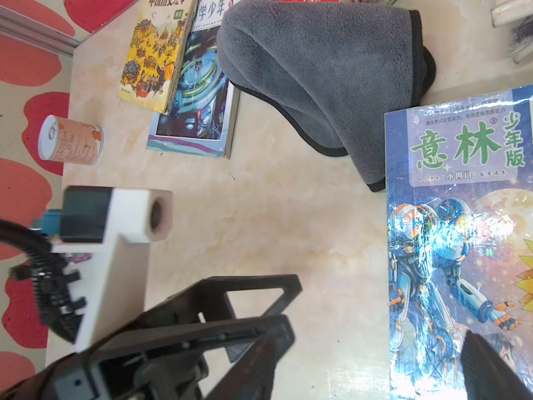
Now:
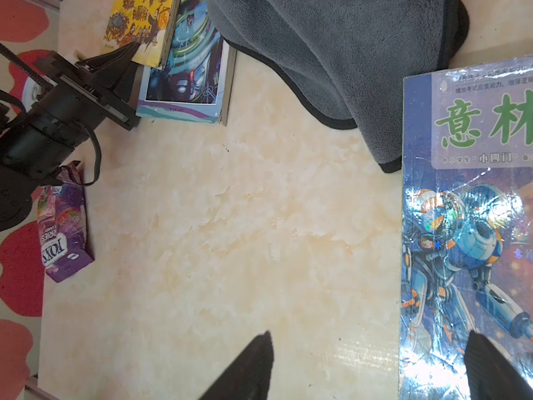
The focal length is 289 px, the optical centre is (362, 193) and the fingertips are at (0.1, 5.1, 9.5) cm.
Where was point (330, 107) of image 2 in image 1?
[324, 138]
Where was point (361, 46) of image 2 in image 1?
[349, 88]
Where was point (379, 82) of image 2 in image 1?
[364, 117]
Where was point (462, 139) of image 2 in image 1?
[433, 162]
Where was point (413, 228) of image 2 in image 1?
[397, 237]
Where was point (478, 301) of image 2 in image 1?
[451, 294]
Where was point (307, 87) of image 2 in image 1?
[304, 121]
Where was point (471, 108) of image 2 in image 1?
[438, 136]
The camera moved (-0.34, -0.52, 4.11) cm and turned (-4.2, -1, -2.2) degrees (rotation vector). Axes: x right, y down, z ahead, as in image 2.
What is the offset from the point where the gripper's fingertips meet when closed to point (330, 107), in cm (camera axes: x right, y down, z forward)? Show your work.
Same point in image 1: (324, 138)
Lens distortion: small
Without the rotation = (324, 138) rotated by (4.2, 1, 2.2) degrees = (331, 114)
Shift in y = 114 − 107 = 7 px, too small to triangulate
Depth ≈ 26.2 cm
Right of the camera ≈ -3.0 cm
Down from the camera ≈ -7.2 cm
Offset = (right, down, depth) − fingertips = (-3.0, -7.2, 26.2) − (0.1, 5.1, 9.5) = (-3.1, -12.3, 16.7) cm
Would the fingertips close on that exact spot? no
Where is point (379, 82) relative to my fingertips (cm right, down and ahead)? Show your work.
Same point in image 1: (364, 117)
Lens distortion: small, but non-square pixels can throw off triangulation
Depth ≈ 21.6 cm
Right of the camera ≈ 1.2 cm
Down from the camera ≈ -7.7 cm
Offset = (right, down, depth) − fingertips = (1.2, -7.7, 21.6) − (0.1, 5.1, 9.5) = (1.1, -12.8, 12.1) cm
Would the fingertips close on that exact spot? no
